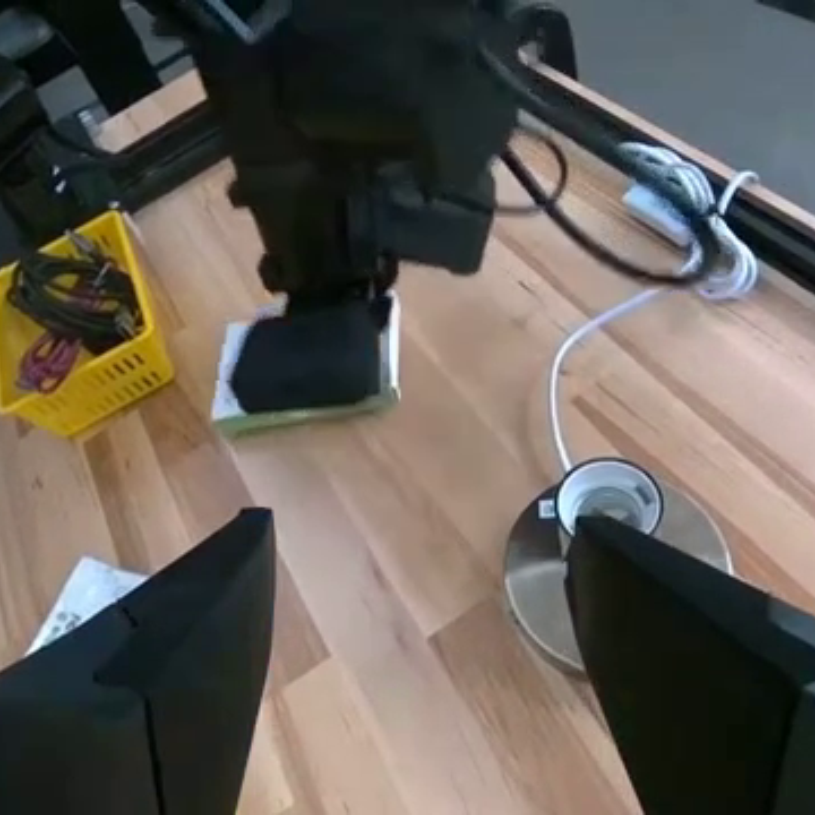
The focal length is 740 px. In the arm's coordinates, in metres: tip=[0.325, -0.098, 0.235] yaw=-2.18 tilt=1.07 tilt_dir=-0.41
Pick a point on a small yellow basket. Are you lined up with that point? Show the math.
Small yellow basket: at (112, 376)
Going straight down, the gripper lands: below the picture
Offset right in the picture ≈ -0.253 m
Offset up in the picture ≈ 0.263 m
Picture right, in the arm's axes = (cos(yaw), sin(yaw)) = (cos(-2.18), sin(-2.18)) = (-0.572, -0.820)
Picture up, in the arm's axes = (-sin(yaw), cos(yaw)) = (0.820, -0.572)
Move = offset right * picture right + offset up * picture up = -0.253 * (-0.572, -0.820) + 0.263 * (0.820, -0.572) = (0.360, 0.057) m
Target = tip + move = (0.325, -0.098) + (0.360, 0.057) = (0.685, -0.041) m
Length of the move = sqrt(0.360^2 + 0.057^2) = 0.364 m
Lined up (within 0.02 m)? 0.364 >= 0.02, so no
